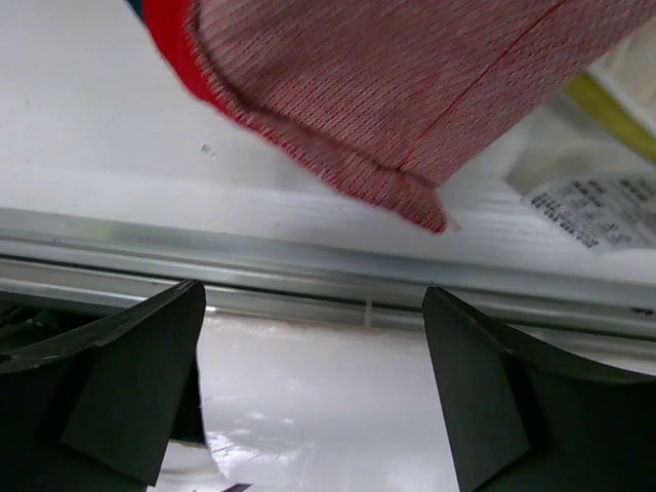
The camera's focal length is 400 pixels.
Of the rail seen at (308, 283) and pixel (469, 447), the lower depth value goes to pixel (469, 447).
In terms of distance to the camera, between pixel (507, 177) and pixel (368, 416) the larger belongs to pixel (368, 416).
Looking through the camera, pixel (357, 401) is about 9.6 in away.
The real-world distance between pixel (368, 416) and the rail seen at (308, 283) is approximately 3.8 in.
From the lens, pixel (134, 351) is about 4.0 in away.
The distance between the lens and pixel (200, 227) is 8.2 in.
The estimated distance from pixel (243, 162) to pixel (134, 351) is 4.4 in.
